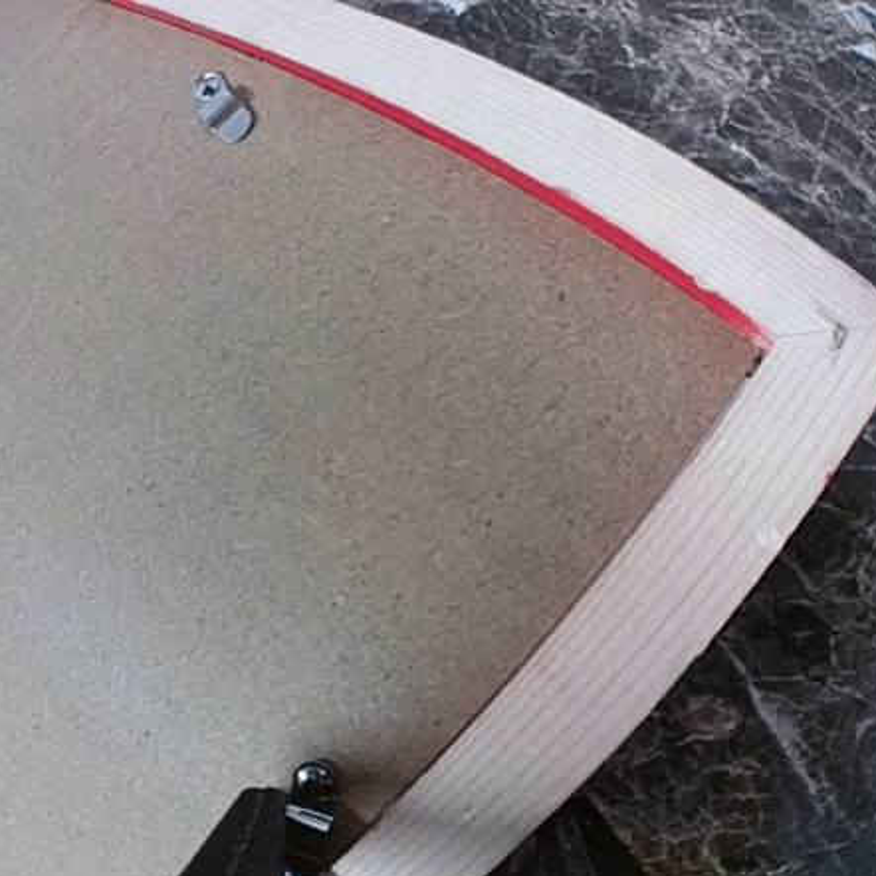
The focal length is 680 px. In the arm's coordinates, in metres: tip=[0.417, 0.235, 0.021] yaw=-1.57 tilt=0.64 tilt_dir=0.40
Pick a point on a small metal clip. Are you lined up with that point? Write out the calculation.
Small metal clip: at (222, 113)
Where the gripper would land if lowered vertically: (412, 821)
Offset right in the image ≈ -0.040 m
Offset up in the image ≈ 0.129 m
Image right, in the arm's axes = (cos(yaw), sin(yaw)) = (cos(-1.57), sin(-1.57)) = (0.001, -1.000)
Image up, in the arm's axes = (-sin(yaw), cos(yaw)) = (1.000, 0.001)
Move = offset right · image right + offset up · image up = -0.040 · (0.001, -1.000) + 0.129 · (1.000, 0.001) = (0.129, 0.040) m
Goal = tip + move = (0.417, 0.235) + (0.129, 0.040) = (0.546, 0.275) m
Length of the move = √(0.129² + 0.040²) = 0.135 m
Lined up (within 0.02 m)? 0.135 ≥ 0.02, so no
